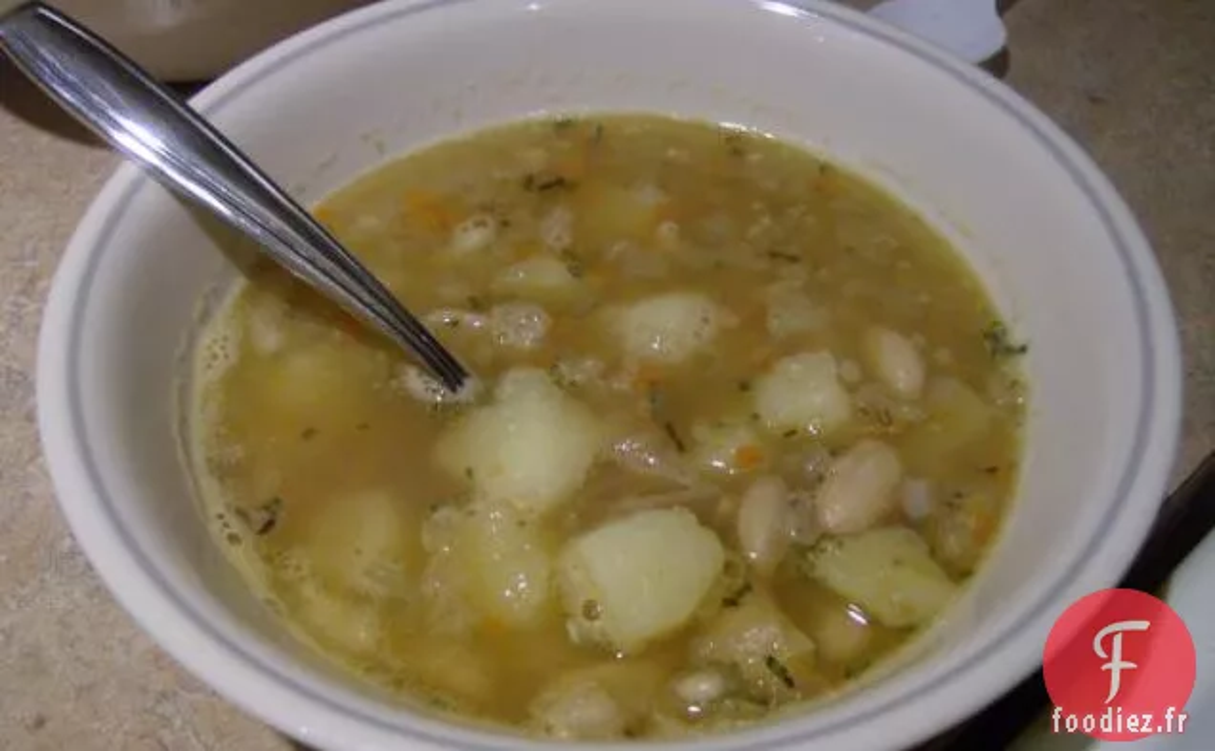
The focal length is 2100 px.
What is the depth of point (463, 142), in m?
0.365
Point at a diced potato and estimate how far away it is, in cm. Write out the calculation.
Location: (524, 444)
Edges: (438, 461), (600, 429)
Size in pixels = √((600 - 438)² + (461 - 429)²) = 165 px
Physical size ≈ 2.5 cm
Distance = focal length × physical size / size in pixels = 2100 × 2.5 / 165 = 31.8 cm
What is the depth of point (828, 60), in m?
0.351
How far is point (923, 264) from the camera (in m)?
0.348
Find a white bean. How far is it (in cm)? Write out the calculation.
Location: (765, 524)
Edges: (763, 574), (767, 476)
Size in pixels = √((767 - 763)² + (574 - 476)²) = 98 px
Physical size ≈ 1.4 cm
Distance = focal length × physical size / size in pixels = 2100 × 1.4 / 98 = 30.0 cm
